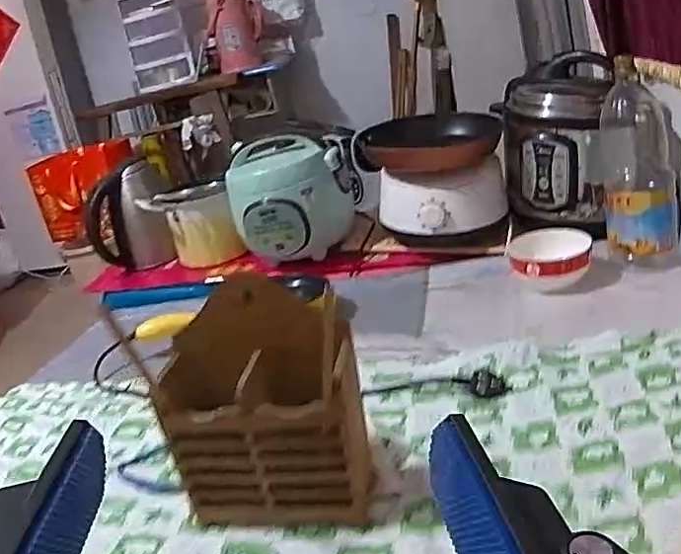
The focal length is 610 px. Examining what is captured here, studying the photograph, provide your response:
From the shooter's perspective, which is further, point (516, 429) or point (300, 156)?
point (300, 156)

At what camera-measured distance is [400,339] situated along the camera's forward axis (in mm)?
763

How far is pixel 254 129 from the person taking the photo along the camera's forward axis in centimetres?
228.6

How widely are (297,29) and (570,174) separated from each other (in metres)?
1.789

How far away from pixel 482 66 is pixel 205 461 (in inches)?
83.79

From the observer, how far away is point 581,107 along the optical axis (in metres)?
0.895

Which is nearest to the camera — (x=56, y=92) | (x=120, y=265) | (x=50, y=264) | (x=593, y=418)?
(x=593, y=418)

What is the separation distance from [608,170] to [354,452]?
614 mm

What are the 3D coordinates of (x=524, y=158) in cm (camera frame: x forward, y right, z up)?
(95.5, 30.5, 19.2)

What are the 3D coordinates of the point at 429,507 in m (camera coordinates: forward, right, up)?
(0.449, 0.073, -0.179)

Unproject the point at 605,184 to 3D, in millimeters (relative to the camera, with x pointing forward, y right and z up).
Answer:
(822, 389, 132)

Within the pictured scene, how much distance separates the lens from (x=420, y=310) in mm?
830

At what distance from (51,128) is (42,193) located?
42.3cm

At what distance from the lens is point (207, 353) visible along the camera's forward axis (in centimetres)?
46.6

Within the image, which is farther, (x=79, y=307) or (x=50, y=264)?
(x=50, y=264)

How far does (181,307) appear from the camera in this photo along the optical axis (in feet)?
3.482

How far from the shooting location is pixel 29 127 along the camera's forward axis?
2.364 m

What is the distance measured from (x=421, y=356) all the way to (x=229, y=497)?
1.027ft

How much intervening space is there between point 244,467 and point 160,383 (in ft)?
0.294

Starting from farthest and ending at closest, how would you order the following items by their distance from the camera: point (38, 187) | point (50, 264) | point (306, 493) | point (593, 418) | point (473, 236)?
point (50, 264), point (38, 187), point (473, 236), point (593, 418), point (306, 493)

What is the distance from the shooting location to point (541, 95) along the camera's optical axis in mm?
950

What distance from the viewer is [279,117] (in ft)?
7.483

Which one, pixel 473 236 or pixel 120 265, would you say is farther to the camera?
pixel 120 265
